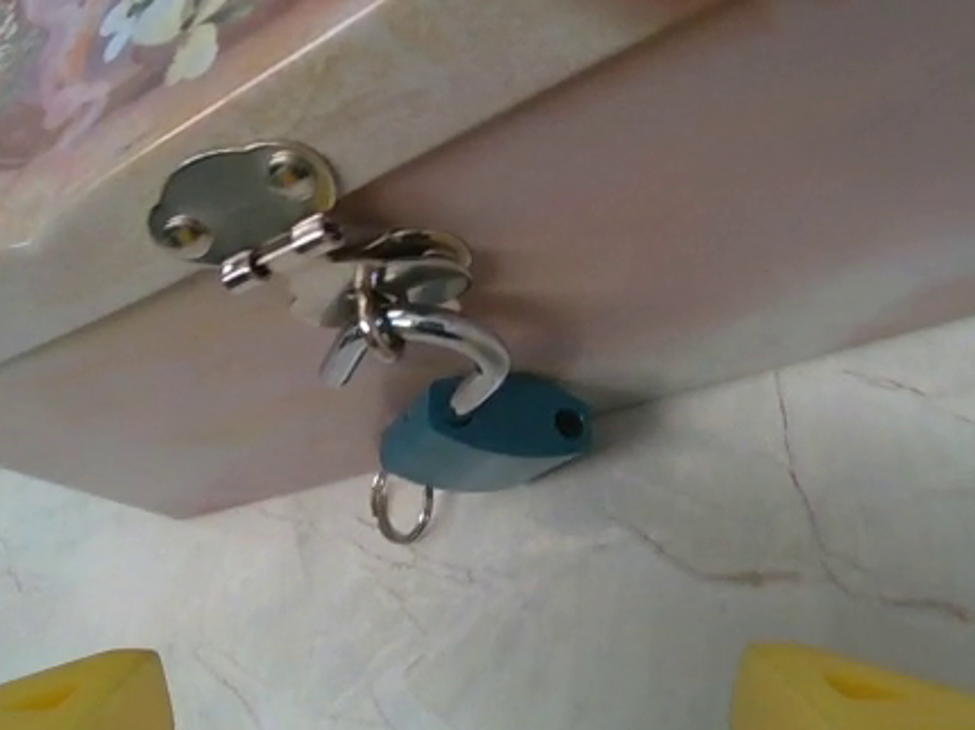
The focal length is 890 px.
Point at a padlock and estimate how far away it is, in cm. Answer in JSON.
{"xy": [527, 431], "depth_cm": 12.8}
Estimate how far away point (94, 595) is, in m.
0.215
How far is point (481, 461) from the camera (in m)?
0.129
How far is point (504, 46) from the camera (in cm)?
7.3
